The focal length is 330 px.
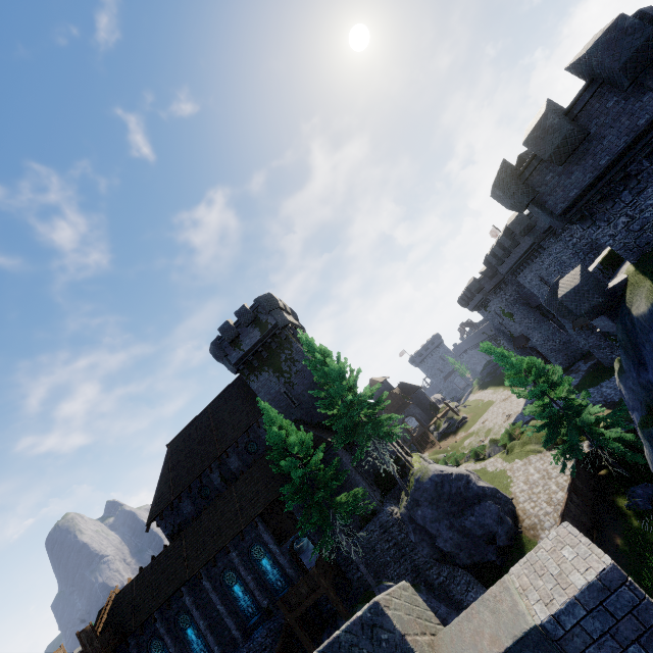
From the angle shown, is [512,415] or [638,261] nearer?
[638,261]

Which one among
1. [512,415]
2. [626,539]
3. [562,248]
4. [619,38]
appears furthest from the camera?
[512,415]

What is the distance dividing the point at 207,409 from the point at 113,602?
56.3 feet

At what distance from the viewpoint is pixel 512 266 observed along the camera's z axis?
3669 cm

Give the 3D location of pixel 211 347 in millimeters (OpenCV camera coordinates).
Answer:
(-10833, 1974, 30812)

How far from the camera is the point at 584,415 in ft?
60.5

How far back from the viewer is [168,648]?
24547 mm

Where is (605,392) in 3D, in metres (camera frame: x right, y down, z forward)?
(26.27, 6.19, 30.73)

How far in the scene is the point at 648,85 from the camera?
35.0ft

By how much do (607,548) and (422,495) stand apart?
29.8 ft

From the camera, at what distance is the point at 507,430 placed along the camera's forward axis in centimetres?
3228

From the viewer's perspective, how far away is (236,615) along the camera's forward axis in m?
24.3

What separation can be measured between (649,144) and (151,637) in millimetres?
41924

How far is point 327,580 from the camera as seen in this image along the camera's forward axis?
68.0 feet

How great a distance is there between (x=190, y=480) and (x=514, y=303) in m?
47.3

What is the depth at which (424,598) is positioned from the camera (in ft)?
62.6

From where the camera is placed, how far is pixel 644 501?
17359mm

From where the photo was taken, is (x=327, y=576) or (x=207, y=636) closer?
(x=327, y=576)

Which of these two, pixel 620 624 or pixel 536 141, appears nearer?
pixel 620 624

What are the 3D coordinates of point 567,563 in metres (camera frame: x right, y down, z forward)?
(2.67, 2.63, 3.62)

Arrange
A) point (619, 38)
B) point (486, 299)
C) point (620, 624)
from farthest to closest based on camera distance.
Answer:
point (486, 299) > point (619, 38) > point (620, 624)

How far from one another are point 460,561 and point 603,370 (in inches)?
1092

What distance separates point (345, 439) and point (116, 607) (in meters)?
25.4
